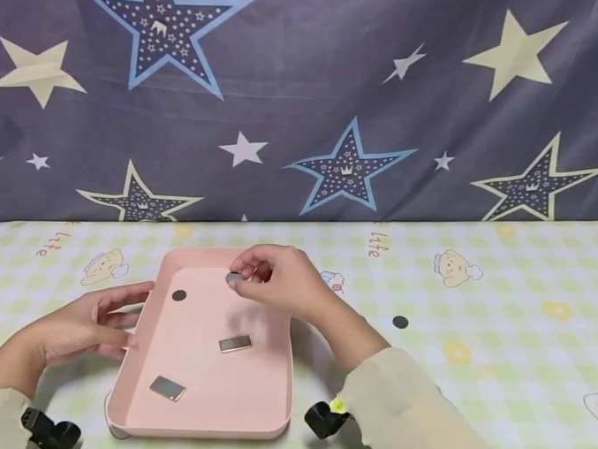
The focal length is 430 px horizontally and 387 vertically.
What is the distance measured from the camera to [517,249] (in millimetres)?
669

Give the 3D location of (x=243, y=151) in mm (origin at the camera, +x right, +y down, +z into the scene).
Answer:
(-75, -110, 572)

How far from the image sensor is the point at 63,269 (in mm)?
631

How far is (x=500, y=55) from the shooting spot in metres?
0.534

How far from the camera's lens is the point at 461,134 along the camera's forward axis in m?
0.597

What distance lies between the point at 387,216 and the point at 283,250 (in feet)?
1.023

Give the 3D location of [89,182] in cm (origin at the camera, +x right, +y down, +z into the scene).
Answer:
(-32.6, -7.3, 65.3)

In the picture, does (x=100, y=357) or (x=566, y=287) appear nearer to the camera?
(x=100, y=357)

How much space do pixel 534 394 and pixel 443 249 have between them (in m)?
0.250

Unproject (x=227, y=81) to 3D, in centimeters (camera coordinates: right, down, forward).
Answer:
(-8.4, -18.6, 49.3)

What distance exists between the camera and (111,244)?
67.4 centimetres

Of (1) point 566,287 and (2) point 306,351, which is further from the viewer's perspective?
(1) point 566,287

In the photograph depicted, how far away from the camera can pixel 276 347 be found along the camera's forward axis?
51.8cm

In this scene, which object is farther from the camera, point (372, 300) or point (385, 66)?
point (372, 300)

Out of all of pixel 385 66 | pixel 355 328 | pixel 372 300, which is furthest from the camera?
pixel 372 300

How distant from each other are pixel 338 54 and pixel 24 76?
0.396m

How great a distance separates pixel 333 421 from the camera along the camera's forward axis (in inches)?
15.45

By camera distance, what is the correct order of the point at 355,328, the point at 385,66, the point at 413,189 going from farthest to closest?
the point at 413,189
the point at 385,66
the point at 355,328

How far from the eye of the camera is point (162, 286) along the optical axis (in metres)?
0.573

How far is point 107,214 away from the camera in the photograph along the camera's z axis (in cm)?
70.3

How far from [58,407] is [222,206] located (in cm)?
36.3

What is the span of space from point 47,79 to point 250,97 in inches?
11.09

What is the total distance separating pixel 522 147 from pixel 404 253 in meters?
0.233
